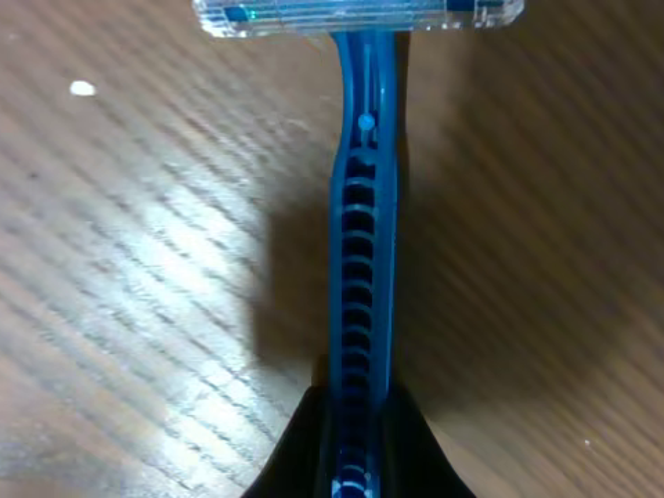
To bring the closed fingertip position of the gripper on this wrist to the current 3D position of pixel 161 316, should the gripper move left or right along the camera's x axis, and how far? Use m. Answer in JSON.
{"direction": "left", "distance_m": 0.038}

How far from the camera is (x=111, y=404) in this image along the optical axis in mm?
103

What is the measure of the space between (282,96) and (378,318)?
0.04 metres

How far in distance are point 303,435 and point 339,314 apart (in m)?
0.02

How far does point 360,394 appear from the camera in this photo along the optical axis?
87mm

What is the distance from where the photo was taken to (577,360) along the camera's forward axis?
0.314 ft

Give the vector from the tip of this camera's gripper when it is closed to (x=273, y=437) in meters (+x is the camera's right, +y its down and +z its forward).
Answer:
(-0.015, 0.010, 0.009)

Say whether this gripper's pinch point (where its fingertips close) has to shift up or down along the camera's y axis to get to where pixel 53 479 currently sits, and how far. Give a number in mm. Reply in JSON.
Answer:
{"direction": "down", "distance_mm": 22}

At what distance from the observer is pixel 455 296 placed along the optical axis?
92 millimetres

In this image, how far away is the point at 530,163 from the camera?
0.274ft

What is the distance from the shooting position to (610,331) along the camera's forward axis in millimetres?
93

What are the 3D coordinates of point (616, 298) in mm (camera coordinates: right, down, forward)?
(59, 10, 91)

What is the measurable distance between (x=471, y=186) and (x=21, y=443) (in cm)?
11.8

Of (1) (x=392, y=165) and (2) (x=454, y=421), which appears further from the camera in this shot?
(2) (x=454, y=421)

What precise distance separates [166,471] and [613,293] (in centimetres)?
10.8

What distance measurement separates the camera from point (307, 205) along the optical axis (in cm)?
8.7

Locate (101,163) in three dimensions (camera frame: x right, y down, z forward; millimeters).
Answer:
(-44, -16, 87)

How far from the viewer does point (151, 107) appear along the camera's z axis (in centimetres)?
8.3

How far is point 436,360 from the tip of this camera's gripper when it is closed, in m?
0.02

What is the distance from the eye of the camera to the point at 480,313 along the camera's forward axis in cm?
9.3

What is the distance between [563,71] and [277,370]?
8.2 cm

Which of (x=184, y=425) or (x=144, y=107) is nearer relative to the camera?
(x=144, y=107)

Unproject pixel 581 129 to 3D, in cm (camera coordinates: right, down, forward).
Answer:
(4.6, -2.2, 8.2)

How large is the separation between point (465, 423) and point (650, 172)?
2.56 inches

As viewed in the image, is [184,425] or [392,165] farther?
[184,425]
